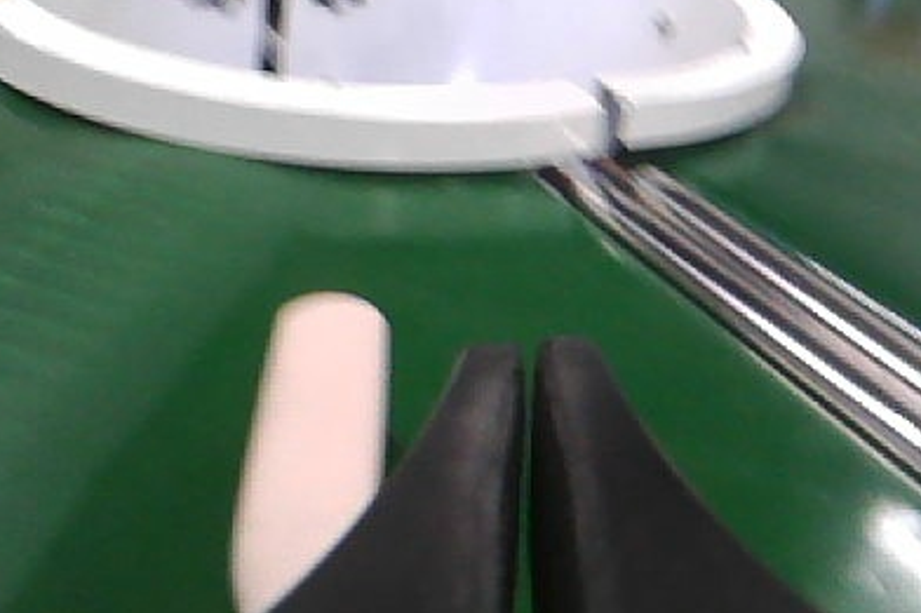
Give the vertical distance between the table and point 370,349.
Approximately 2.2 in.
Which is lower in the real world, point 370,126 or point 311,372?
Point 370,126.
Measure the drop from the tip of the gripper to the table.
Approximately 8.4 in.
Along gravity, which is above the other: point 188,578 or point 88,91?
Point 88,91.
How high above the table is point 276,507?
Approximately 2.1 in.
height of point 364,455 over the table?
Approximately 2.2 in.
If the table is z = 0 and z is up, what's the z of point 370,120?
Approximately 1.4 in.
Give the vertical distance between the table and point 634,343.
Approximately 0.0 in.
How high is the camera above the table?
Approximately 11.3 in.
